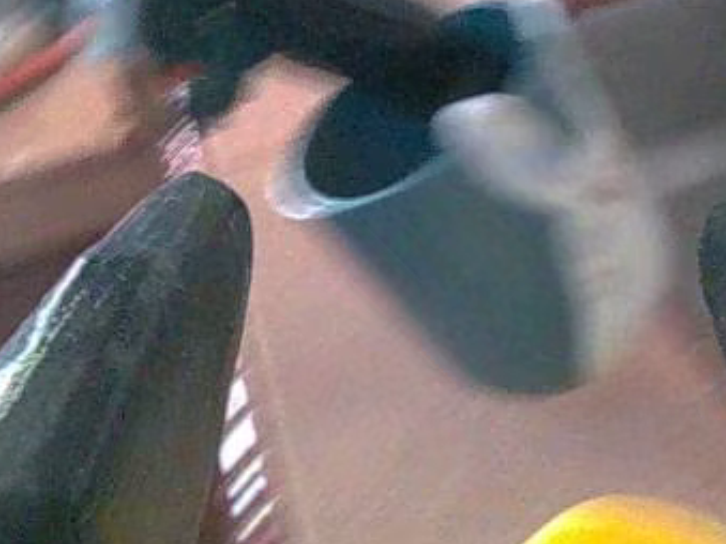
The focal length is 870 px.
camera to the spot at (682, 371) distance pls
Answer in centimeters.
28.0 centimeters
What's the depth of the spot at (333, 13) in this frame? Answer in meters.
0.216 meters
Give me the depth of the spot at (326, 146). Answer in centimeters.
23.0 centimeters
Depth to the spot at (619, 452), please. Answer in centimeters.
26.4 centimeters
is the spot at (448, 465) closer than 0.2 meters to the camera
no
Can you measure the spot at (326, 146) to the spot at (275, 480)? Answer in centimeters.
11.9 centimeters
